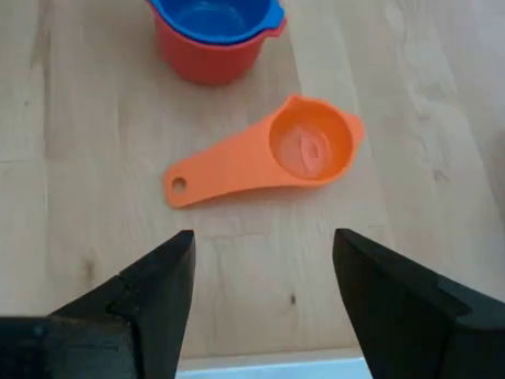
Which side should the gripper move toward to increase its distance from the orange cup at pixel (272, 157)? Left.
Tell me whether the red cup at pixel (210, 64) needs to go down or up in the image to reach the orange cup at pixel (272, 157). Down.
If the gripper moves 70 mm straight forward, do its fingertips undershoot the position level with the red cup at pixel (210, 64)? Yes.
